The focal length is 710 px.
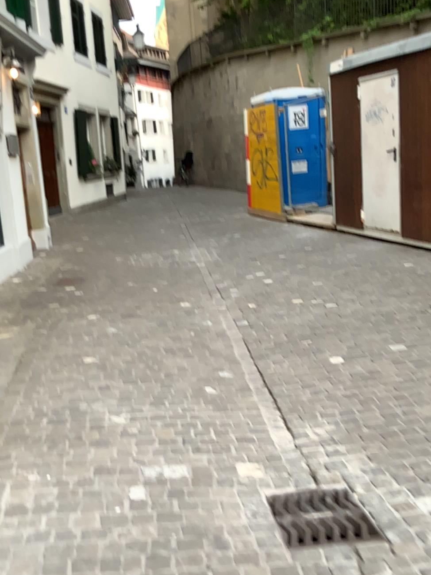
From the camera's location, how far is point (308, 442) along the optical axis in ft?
11.8

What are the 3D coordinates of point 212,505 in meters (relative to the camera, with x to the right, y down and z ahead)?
(-0.01, 0.92, 2.92)

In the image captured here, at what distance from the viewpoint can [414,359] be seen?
4693 millimetres

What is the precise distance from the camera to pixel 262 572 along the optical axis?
242 cm

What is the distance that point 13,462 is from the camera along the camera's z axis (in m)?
3.32

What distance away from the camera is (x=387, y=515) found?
110 inches

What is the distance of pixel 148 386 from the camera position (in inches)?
174

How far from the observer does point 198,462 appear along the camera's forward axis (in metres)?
3.35

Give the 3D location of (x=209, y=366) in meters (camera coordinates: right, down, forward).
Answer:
(-0.05, 0.54, 4.81)

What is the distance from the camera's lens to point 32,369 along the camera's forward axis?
190 inches

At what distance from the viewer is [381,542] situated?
260 centimetres
